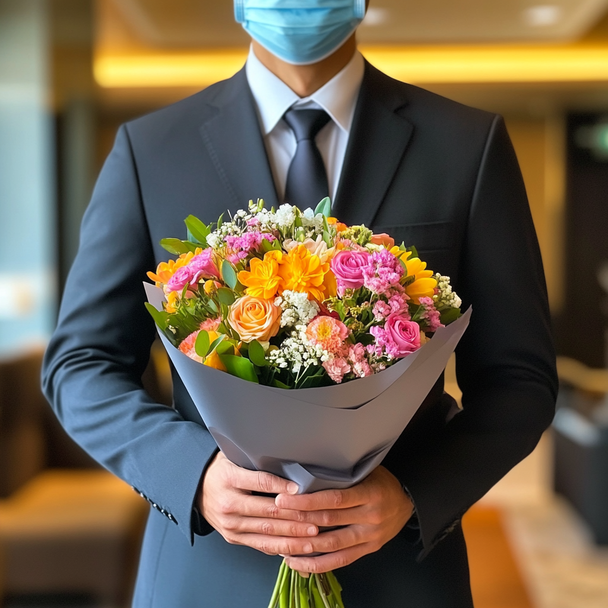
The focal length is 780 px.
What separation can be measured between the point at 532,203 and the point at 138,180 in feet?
30.8

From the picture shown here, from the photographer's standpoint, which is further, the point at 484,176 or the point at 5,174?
the point at 5,174

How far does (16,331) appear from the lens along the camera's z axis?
15.9 feet

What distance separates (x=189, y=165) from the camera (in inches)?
47.8

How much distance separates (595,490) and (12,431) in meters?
3.26

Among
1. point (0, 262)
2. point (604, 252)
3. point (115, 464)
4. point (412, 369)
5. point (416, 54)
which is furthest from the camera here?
point (604, 252)

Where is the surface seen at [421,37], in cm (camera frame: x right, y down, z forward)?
(114, -258, 755)

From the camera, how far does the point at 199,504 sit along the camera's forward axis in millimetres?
998

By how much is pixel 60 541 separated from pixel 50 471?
0.70m

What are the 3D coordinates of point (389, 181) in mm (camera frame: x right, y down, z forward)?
(129, -184, 1168)

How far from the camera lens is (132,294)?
1182 millimetres

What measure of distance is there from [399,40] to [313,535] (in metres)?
7.34

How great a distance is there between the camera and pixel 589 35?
25.3 ft

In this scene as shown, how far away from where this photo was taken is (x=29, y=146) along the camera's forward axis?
4777mm

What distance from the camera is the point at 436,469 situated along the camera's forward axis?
3.39 ft

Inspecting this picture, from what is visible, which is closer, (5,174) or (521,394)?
(521,394)

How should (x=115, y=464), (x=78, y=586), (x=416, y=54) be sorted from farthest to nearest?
1. (x=416, y=54)
2. (x=78, y=586)
3. (x=115, y=464)

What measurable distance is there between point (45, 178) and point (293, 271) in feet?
14.3

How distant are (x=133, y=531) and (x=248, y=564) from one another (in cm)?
286

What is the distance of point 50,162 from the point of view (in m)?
4.83

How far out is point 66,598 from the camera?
368cm

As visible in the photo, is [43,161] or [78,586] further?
[43,161]

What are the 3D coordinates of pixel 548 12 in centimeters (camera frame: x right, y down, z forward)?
(213, -255, 680)
